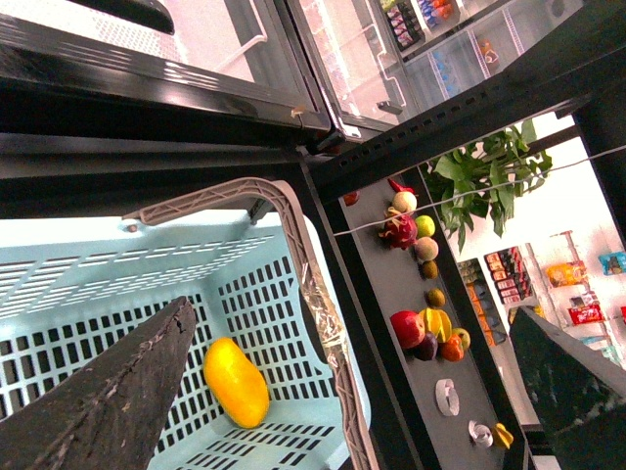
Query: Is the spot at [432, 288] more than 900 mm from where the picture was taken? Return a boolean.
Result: true
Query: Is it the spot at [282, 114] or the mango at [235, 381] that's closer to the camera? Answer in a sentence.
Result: The spot at [282, 114] and the mango at [235, 381] differ in depth, and the closer of them is the mango at [235, 381].
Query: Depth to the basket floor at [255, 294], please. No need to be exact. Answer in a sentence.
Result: The estimated depth of the basket floor at [255, 294] from the camera is 55 cm.
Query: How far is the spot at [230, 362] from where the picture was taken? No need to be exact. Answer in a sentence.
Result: The distance between the lens and the spot at [230, 362] is 52 cm.
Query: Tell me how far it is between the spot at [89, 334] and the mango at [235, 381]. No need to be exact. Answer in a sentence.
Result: The estimated distance from the mango at [235, 381] to the spot at [89, 334] is 19 cm.
